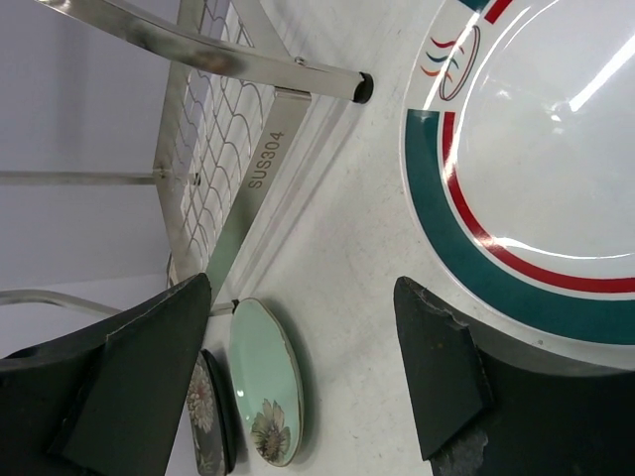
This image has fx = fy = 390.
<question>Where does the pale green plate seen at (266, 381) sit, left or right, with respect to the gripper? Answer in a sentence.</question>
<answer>With the gripper as reference, the pale green plate seen at (266, 381) sits to the left.</answer>
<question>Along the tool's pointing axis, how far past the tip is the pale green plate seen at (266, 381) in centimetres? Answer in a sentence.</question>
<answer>Measured along the approach axis, the fingertips are short of the pale green plate seen at (266, 381) by 9.3 cm.</answer>
